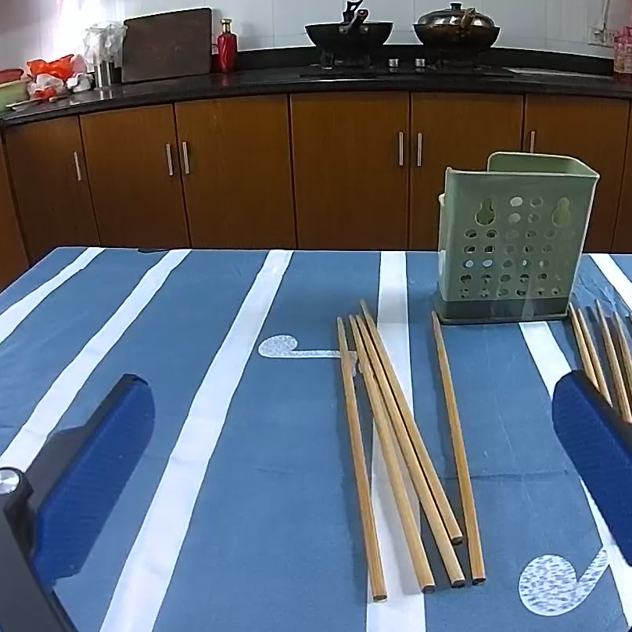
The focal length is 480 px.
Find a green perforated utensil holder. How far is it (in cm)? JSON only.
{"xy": [511, 220], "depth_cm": 39.0}
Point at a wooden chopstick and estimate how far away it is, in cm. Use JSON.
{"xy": [346, 365], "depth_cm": 37.1}
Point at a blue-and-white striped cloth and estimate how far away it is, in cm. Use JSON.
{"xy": [220, 588], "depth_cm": 19.6}
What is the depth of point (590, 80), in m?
1.64
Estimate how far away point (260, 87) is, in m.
1.44
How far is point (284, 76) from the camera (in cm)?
158.5
